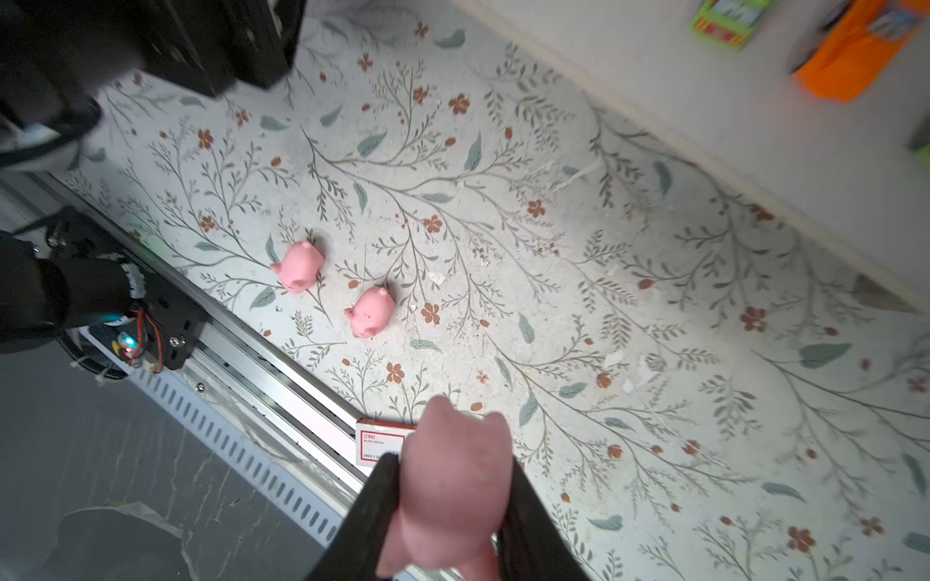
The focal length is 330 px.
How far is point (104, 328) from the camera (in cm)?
36.7
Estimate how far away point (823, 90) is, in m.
0.17
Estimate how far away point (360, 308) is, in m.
0.28
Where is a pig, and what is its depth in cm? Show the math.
Pixel: (302, 263)
Edges: (282, 284), (318, 250)
Size in pixels = sqrt((318 - 282)^2 + (284 - 250)^2) = 50 px
Actual size: about 4.2 cm
Distance = focal length * actual size / size in pixels = 330 * 4.2 / 50 = 27.7 cm
